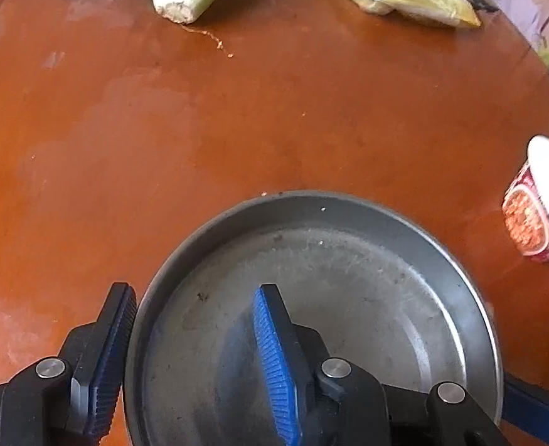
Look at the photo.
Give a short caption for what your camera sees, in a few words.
Gripper over a round grey pan
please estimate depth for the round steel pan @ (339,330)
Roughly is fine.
0.14 m
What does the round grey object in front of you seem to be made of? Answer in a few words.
Dark grey metal
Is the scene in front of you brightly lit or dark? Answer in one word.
Bright
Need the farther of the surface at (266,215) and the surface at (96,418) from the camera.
the surface at (266,215)
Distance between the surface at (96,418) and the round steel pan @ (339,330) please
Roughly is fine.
0.10 m
